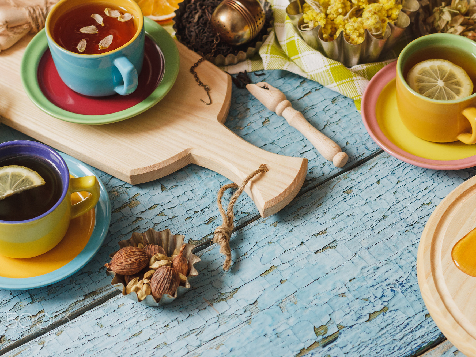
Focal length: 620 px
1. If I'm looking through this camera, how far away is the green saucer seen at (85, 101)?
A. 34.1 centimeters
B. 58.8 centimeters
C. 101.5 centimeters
B
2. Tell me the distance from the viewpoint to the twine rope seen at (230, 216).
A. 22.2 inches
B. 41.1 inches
A
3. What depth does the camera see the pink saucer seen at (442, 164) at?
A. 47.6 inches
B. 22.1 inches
B
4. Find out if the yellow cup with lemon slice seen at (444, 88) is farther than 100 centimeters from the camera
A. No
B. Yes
A
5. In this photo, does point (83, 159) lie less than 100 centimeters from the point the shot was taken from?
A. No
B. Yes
B
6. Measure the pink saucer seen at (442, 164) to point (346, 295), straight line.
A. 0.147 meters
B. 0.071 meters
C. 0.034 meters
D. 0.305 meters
A
